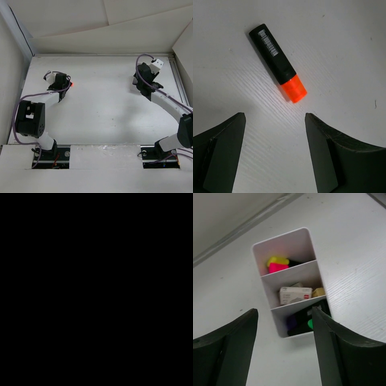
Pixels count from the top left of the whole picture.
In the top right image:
Along where the gripper points, the separation between its tips and the orange-capped marker at pixel 278,64 is 7.2 cm.
